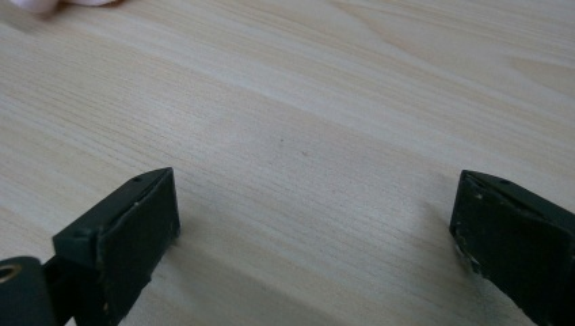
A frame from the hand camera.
Operator: distance from camera to the surface at (157,162)? Answer in inches. Digits only.
Robot: 4.4
Operator: what depth is the surface at (91,46) at
Answer in inches. Digits only.
Robot: 5.5
Operator: Which one is more in the foreground, the surface at (438,25) or the surface at (281,275)?
Robot: surface at (281,275)
Operator: Which is further off, the surface at (529,14) or the surface at (159,307)?
Robot: surface at (529,14)
Operator: The surface at (516,49): more than 2 inches from the lens or not? (yes/no)
Robot: Yes
Operator: What's the 3D distance the surface at (281,275) to the surface at (91,46)? Answer in inches. Digits only.
Robot: 5.4
Operator: Estimate the distance that separates the surface at (159,307) and the surface at (157,162). Answer in inches. Digits only.
Robot: 2.0
